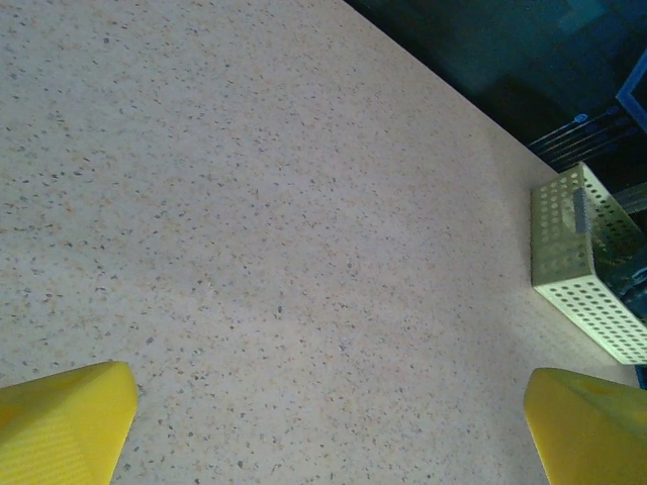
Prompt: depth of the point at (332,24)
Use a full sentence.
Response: From the viewpoint of this photo, the point at (332,24) is 0.46 m away.

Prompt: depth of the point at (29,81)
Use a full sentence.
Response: From the viewpoint of this photo, the point at (29,81) is 0.24 m away.

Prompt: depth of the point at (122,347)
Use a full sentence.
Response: From the viewpoint of this photo, the point at (122,347) is 0.23 m away.

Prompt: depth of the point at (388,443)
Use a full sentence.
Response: From the viewpoint of this photo, the point at (388,443) is 0.32 m away.

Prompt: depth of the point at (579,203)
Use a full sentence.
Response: From the viewpoint of this photo, the point at (579,203) is 0.54 m away.

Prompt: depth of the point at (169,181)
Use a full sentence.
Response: From the viewpoint of this photo, the point at (169,181) is 0.28 m away.

